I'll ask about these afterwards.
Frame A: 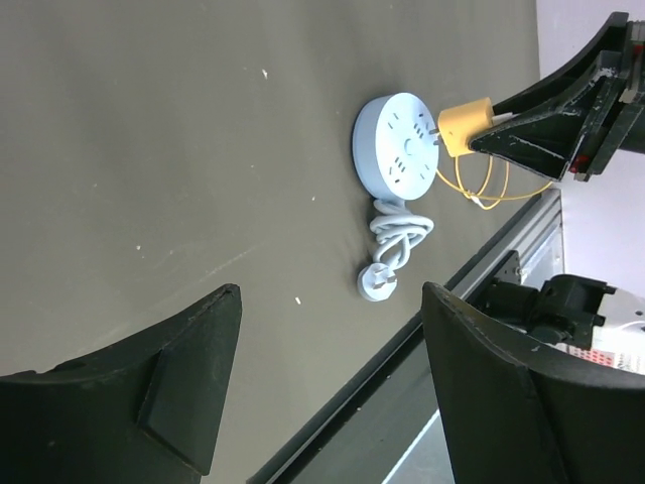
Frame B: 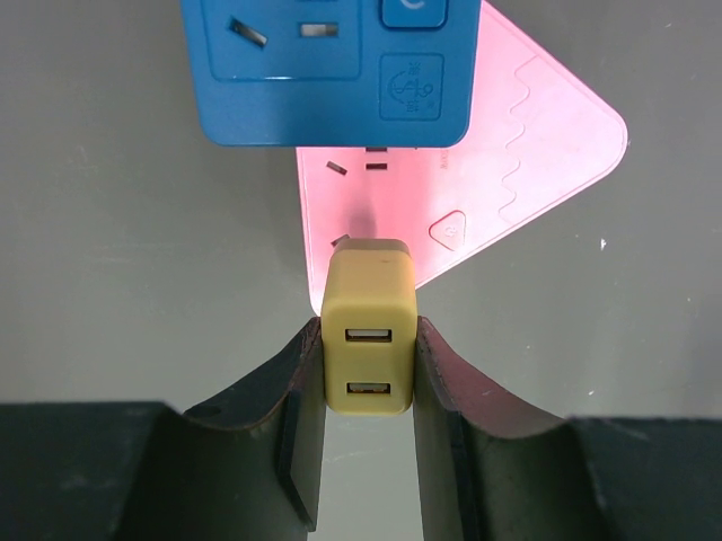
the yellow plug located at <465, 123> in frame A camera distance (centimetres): 33.8
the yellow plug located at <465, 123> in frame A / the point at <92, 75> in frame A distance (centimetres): 27.8
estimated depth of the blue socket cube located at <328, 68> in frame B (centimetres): 10.4
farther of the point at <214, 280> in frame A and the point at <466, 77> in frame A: point at <466, 77> in frame A
